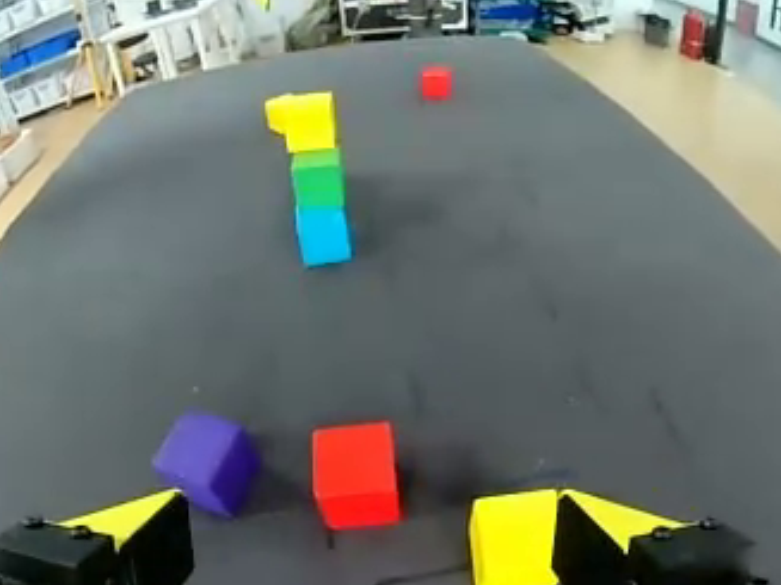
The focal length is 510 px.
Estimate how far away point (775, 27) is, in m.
2.550
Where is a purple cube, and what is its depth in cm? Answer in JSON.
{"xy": [208, 457], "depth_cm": 18.1}
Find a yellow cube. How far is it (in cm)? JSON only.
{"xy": [509, 524], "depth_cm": 15.3}
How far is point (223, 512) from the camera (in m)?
0.190
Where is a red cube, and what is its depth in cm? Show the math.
Position in the image: (357, 493)
Opposite edges: (312, 481), (396, 472)
Size in pixels = √((396 − 312)² + (481 − 472)²) = 84 px
Actual size ≈ 3.0 cm
Depth = focal length × actual size ÷ size in pixels = 510 × 3.0 ÷ 84 = 18.2 cm
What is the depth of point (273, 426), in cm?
22.7
